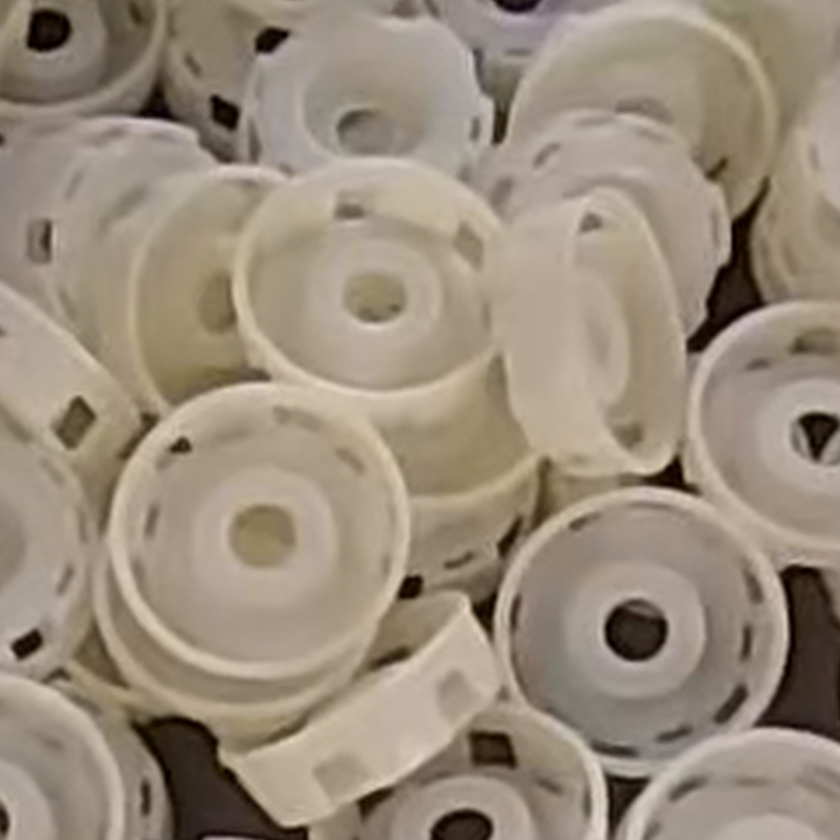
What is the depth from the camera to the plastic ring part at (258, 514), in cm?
50.3
